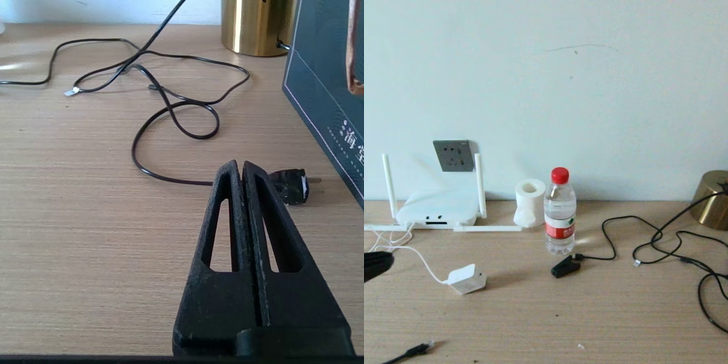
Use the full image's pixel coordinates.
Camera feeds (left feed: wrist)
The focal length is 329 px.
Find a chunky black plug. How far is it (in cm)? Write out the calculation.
Pixel: (293, 186)
Edge pixels: (286, 169), (294, 205)
Span in pixels = √((294 - 286)² + (205 - 169)²) = 37 px
Physical span ≈ 3.2 cm
Distance from the camera = focal length × physical span / span in pixels = 329 × 3.2 / 37 = 28.5 cm
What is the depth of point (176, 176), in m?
0.313
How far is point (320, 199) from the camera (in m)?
0.295
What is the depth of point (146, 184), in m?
0.305
